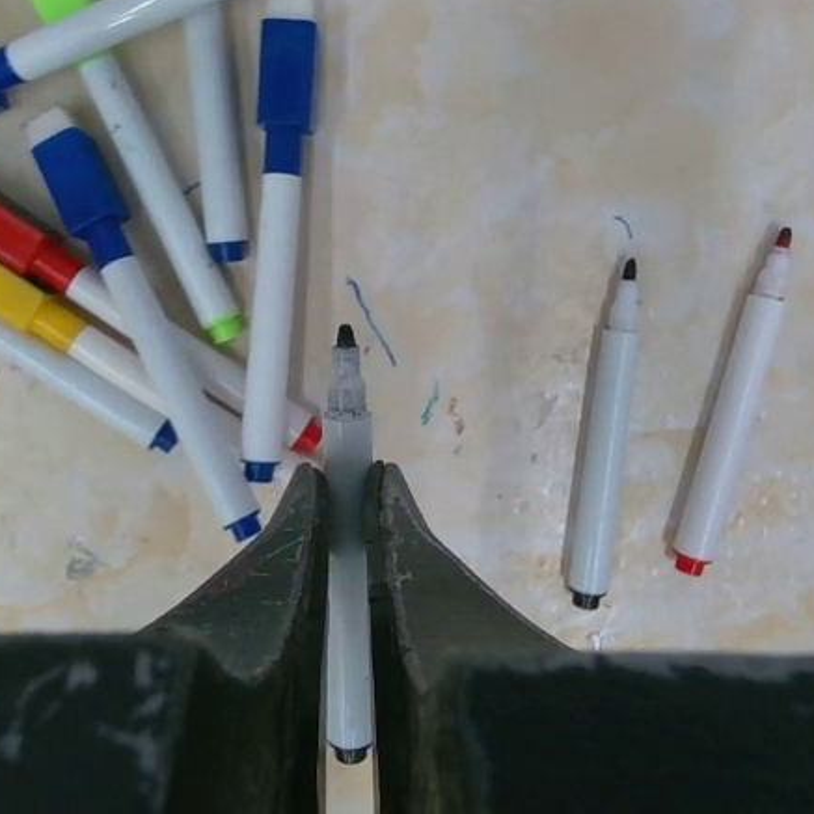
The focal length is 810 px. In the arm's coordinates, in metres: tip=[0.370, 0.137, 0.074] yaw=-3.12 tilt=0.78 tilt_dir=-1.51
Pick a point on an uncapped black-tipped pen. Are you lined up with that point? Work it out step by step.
Uncapped black-tipped pen: at (347, 408)
Going straight down, the gripper lands at: (369, 432)
Error right in the image ≈ -0.001 m
Error up in the image ≈ 0.015 m
Image right, in the arm's axes = (cos(yaw), sin(yaw)) = (cos(-3.12), sin(-3.12)) = (-1.000, -0.022)
Image up, in the arm's axes = (-sin(yaw), cos(yaw)) = (0.022, -1.000)
Move = error right × image right + error up × image up = -0.001 × (-1.000, -0.022) + 0.015 × (0.022, -1.000) = (0.001, -0.015) m
Target = tip + move = (0.370, 0.137) + (0.001, -0.015) = (0.371, 0.122) m
Length of the move = √(0.001² + (-0.015)²) = 0.015 m
Lined up (within 0.02 m)? 0.015 < 0.02, so yes
